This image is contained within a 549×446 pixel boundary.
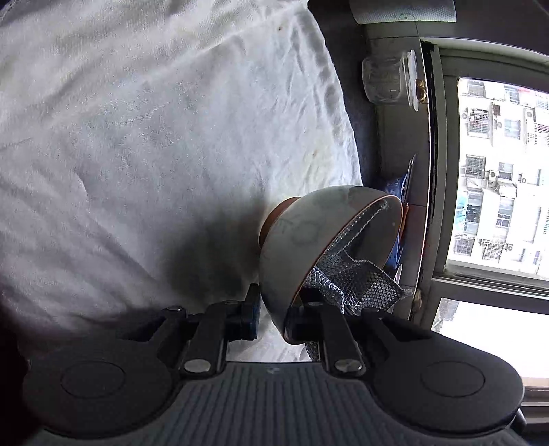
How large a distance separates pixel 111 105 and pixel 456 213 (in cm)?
67.6

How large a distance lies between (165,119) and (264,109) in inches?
3.09

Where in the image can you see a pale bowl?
(302,233)

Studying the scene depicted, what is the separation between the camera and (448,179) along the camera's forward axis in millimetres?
474

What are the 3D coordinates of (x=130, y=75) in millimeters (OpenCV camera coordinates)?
(-61, -65, 83)

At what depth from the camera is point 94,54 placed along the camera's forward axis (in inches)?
2.55

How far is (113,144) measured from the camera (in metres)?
0.088

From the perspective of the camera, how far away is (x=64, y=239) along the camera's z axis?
77mm

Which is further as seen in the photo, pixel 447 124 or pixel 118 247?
pixel 447 124

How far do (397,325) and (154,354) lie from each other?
7.9 cm

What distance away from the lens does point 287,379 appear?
0.183 ft

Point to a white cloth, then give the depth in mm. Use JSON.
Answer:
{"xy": [154, 137], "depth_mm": 104}

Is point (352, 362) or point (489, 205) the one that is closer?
point (352, 362)

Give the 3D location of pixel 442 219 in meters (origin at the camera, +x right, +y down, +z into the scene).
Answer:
(0.406, -0.021, 0.516)

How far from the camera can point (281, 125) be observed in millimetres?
183

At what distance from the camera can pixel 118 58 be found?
0.244 feet

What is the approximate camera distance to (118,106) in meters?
0.085

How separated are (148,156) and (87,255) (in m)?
0.052

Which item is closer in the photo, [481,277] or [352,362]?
[352,362]
